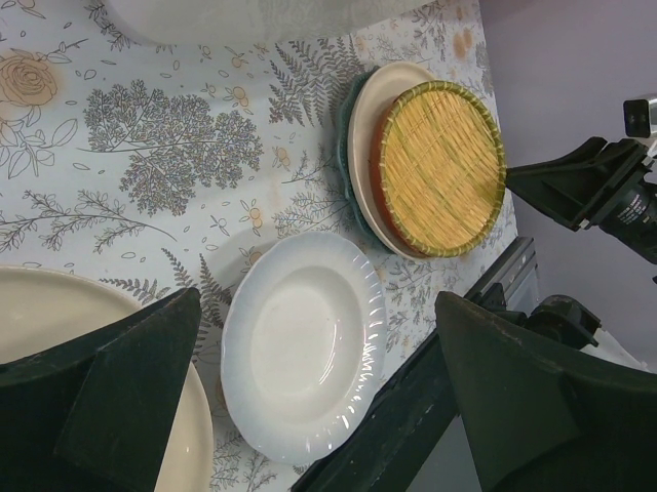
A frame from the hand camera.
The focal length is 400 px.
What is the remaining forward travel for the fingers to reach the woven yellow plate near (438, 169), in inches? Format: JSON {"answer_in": 10.2}
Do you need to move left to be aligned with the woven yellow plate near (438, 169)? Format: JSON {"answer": false}
